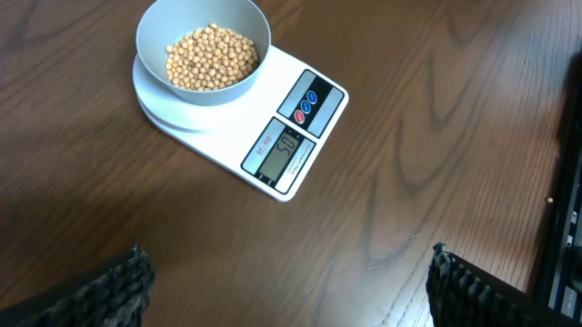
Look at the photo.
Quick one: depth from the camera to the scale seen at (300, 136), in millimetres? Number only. 320
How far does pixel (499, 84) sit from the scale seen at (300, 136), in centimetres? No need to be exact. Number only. 29
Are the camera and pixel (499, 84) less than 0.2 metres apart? No.
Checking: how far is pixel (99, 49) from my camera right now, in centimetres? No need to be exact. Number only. 35
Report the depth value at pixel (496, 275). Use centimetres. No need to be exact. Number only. 31
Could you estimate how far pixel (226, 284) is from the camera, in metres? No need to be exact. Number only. 0.28
